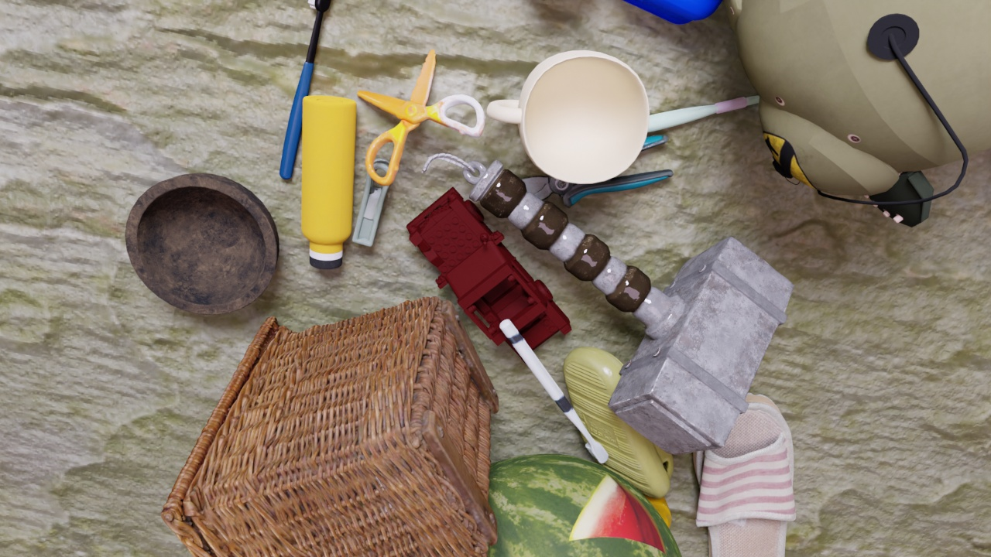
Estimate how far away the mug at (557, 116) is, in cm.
56.2
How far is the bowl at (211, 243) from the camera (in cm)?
60.9
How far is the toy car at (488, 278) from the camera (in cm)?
63.5
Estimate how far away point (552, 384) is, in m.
0.641
